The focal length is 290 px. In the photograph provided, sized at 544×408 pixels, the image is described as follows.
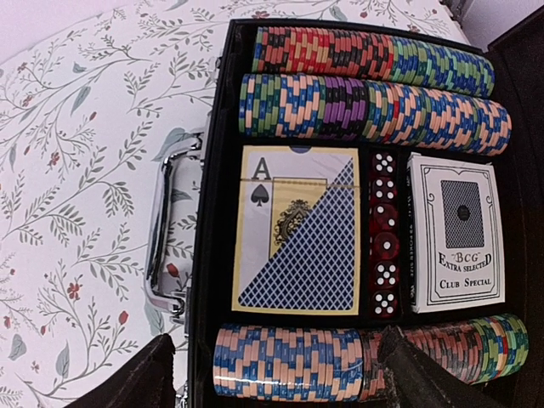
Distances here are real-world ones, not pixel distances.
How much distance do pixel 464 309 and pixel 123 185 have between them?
0.235m

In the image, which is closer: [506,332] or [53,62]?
[506,332]

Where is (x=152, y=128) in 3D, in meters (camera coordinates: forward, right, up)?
(0.198, -0.090, 0.055)

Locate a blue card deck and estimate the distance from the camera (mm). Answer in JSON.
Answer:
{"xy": [297, 229], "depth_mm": 146}

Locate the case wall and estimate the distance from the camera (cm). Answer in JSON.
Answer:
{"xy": [204, 255], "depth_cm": 13.9}

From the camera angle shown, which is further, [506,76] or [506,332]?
[506,76]

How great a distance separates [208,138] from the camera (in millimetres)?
157

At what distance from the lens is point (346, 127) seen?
0.503 feet

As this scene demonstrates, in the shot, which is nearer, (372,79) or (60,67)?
(372,79)

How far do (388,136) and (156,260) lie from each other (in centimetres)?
15.8

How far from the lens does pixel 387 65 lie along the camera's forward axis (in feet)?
0.522

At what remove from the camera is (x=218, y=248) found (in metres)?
0.141

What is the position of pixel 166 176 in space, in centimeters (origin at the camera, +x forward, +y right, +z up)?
(18.0, -7.0, 1.7)

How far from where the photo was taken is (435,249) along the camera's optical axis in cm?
14.1

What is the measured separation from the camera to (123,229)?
180 mm

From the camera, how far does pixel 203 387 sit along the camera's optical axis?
0.121 metres

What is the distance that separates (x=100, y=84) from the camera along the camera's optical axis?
21.4 cm

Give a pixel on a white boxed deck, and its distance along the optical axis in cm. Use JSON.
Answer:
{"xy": [455, 229], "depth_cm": 14.3}

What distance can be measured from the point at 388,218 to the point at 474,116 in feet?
0.281
